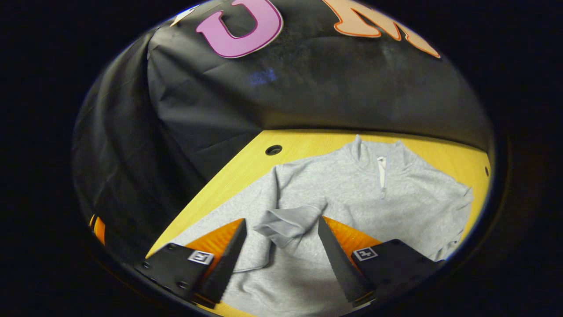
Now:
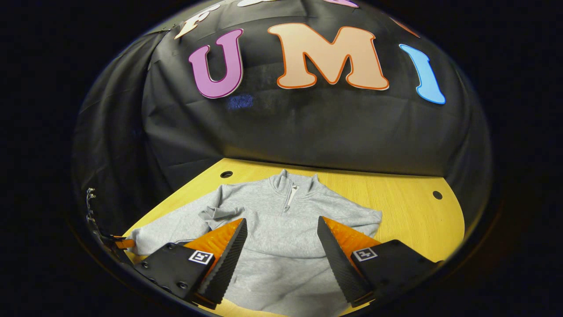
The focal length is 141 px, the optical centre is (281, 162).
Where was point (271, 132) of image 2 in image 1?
[332, 88]
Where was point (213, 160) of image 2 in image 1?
[251, 135]
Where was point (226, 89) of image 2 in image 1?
[260, 41]
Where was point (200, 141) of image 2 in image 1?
[231, 113]
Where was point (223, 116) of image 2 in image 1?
[259, 75]
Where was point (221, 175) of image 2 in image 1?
[267, 152]
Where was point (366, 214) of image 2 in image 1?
[464, 191]
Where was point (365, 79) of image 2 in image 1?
out of view
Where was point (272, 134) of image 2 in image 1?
[334, 91]
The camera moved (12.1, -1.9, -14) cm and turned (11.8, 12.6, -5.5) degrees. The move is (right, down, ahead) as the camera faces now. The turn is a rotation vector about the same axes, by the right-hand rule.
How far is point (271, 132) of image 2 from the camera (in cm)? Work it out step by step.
Same point in image 1: (332, 88)
Lens distortion: too large to triangulate
Estimated depth ≈ 53.2 cm
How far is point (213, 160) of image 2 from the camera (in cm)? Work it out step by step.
Same point in image 1: (251, 135)
Lens distortion: too large to triangulate
Estimated depth ≈ 68.4 cm
